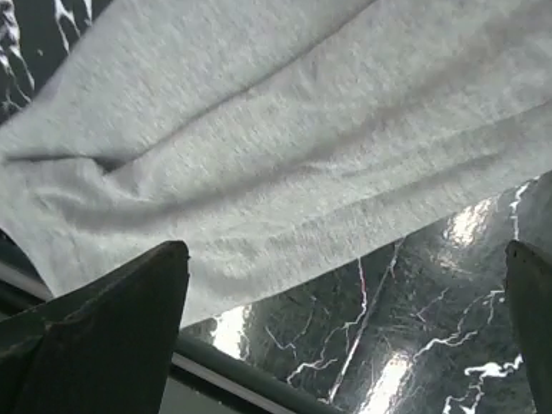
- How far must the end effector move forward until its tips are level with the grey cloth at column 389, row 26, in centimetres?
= 13.5
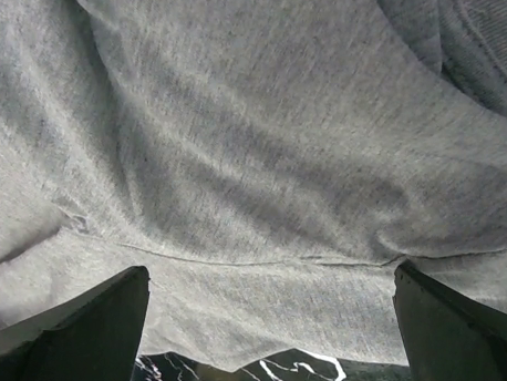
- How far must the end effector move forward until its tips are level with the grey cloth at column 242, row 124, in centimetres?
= 3.5
